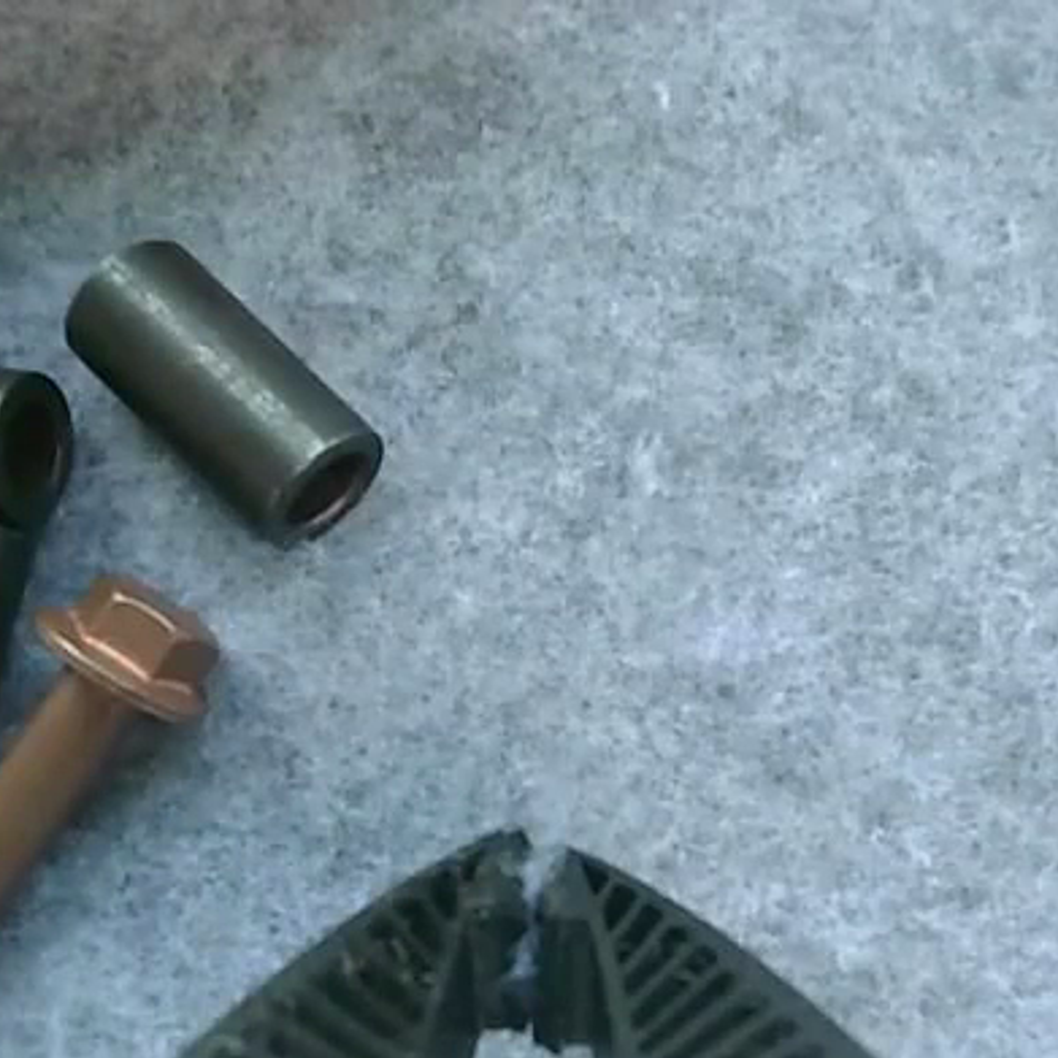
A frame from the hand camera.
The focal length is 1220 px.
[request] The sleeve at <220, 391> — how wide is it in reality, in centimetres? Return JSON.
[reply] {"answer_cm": 1.7}
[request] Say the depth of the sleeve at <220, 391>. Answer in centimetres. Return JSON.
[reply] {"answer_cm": 13.4}
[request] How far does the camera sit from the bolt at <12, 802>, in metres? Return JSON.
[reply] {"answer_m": 0.127}
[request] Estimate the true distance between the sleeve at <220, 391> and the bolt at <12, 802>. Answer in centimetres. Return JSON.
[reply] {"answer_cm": 4.8}
